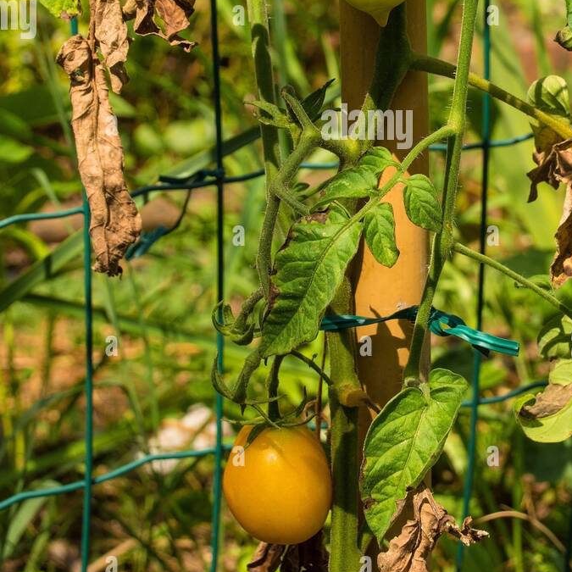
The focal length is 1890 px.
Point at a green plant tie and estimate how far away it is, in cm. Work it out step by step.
Position in the image: (435, 326)
Edge pixels: (326, 314), (517, 343)
Size in the image = √((517 − 326)² + (343 − 314)²) = 193 px
Real size ≈ 8.8 cm
Distance from the camera = focal length × real size ÷ size in the image = 1890 × 8.8 ÷ 193 = 86.2 cm
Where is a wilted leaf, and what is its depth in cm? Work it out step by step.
Position in the image: (99, 158)
Edge pixels: (78, 36), (118, 274)
Size in the image = √((118 − 78)² + (274 − 36)²) = 241 px
Real size ≈ 10.5 cm
Distance from the camera = focal length × real size ÷ size in the image = 1890 × 10.5 ÷ 241 = 82.3 cm
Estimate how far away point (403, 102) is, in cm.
86.4
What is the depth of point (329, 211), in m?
0.807
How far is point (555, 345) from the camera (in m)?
0.885
